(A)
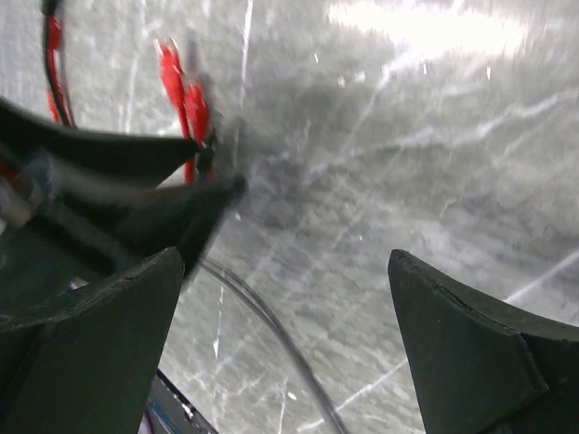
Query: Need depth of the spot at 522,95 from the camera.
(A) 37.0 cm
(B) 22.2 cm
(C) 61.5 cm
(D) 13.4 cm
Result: (D) 13.4 cm
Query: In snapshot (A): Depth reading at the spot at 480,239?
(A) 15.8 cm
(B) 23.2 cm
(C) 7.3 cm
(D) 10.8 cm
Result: (A) 15.8 cm
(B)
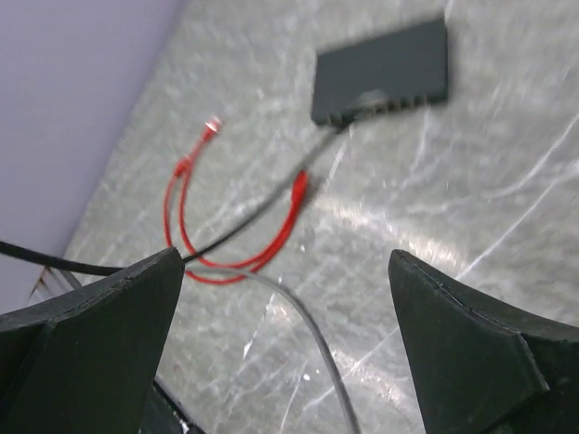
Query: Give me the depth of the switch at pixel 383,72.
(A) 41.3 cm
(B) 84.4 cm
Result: (A) 41.3 cm
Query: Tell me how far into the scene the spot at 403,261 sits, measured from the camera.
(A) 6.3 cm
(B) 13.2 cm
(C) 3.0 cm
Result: (B) 13.2 cm
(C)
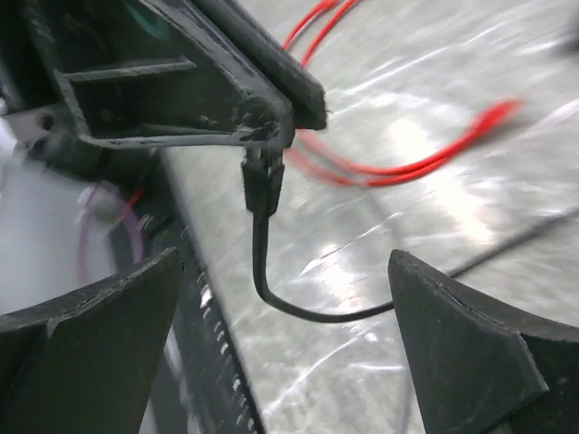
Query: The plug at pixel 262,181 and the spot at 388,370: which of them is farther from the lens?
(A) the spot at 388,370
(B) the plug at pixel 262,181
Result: (A) the spot at 388,370
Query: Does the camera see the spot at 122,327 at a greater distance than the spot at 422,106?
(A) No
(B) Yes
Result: (A) No
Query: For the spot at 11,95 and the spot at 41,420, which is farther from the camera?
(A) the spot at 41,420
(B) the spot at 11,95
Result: (B) the spot at 11,95
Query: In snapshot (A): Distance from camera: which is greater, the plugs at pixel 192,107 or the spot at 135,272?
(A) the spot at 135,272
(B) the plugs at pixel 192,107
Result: (B) the plugs at pixel 192,107
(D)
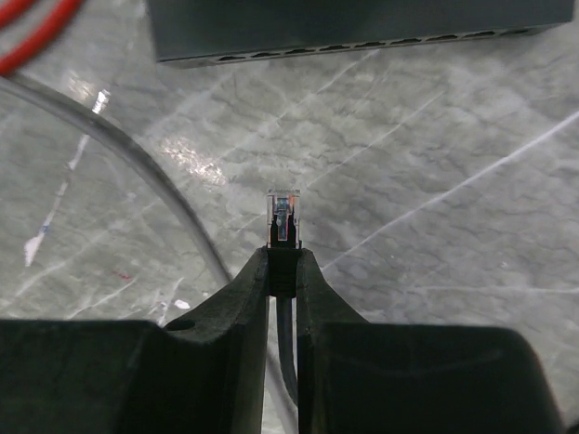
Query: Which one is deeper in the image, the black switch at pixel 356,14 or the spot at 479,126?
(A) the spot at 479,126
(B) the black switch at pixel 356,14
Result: (A) the spot at 479,126
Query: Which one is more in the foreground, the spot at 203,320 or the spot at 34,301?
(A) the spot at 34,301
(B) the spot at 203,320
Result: (B) the spot at 203,320
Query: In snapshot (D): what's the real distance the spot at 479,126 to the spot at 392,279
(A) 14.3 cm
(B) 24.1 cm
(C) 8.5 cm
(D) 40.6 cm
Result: (C) 8.5 cm
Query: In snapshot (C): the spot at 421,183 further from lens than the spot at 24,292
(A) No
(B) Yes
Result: (A) No
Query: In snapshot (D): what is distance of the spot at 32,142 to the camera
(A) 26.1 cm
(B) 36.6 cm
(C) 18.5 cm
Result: (C) 18.5 cm
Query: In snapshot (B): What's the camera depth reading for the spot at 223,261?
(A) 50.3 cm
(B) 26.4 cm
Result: (A) 50.3 cm
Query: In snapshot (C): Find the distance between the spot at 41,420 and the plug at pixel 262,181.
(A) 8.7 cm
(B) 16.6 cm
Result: (A) 8.7 cm
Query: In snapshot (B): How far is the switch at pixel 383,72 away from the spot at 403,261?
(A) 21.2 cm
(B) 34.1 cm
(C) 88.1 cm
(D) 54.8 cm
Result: (B) 34.1 cm
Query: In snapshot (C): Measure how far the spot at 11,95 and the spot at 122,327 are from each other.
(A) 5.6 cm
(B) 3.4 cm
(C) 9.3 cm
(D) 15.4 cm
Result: (C) 9.3 cm
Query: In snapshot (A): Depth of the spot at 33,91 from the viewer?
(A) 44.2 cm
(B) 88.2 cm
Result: (A) 44.2 cm
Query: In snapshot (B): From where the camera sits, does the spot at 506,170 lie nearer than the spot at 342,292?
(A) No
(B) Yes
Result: (B) Yes
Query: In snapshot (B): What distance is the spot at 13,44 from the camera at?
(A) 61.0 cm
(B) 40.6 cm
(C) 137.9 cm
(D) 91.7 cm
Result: (A) 61.0 cm
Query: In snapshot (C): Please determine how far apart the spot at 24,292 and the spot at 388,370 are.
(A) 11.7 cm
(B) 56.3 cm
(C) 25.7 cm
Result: (B) 56.3 cm
